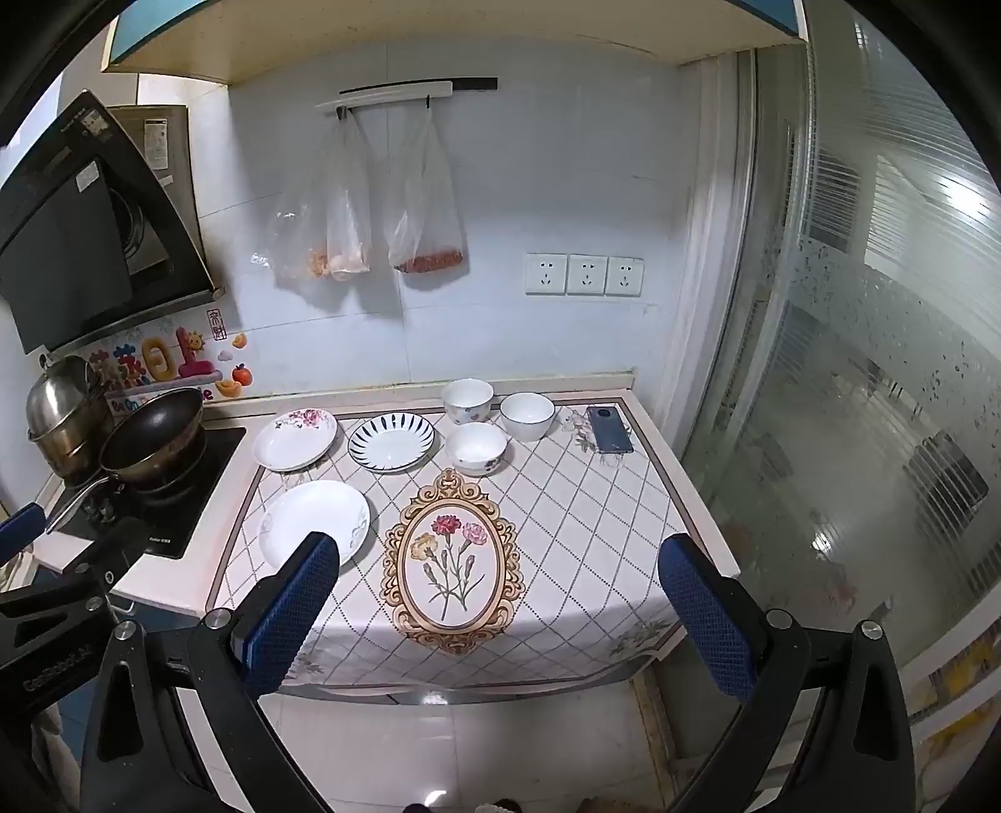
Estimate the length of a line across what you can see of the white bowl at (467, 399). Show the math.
Actual span: about 10.7 cm
Edge pixels: (444, 404), (492, 396)
Span in pixels = sqrt((492 - 444)^2 + (404 - 396)^2) = 49 px
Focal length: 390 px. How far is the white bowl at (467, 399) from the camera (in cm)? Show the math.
Distance = focal length * actual span / span in pixels = 390 * 10.7 / 49 = 85.2 cm
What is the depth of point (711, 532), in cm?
58.7
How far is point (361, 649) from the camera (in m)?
0.496
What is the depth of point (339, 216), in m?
0.566
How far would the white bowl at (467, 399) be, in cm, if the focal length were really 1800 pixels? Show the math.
Distance = focal length * actual span / span in pixels = 1800 * 10.7 / 49 = 393.1 cm
